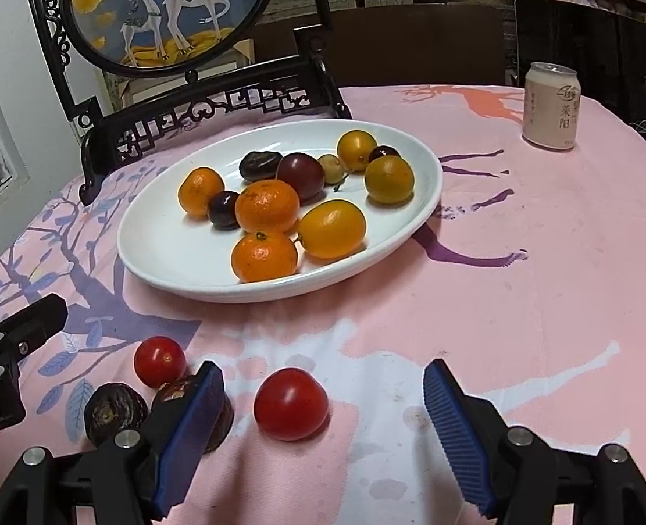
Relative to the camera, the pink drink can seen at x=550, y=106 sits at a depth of 28.7 centimetres.
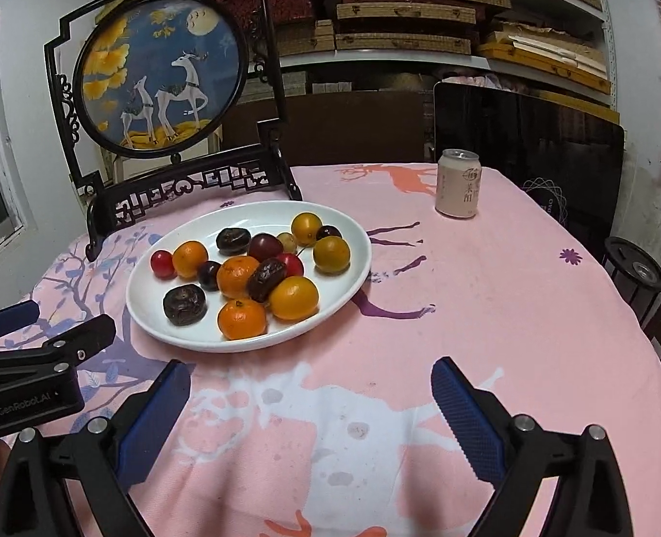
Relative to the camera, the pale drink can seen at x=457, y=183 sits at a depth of 36.9 centimetres.
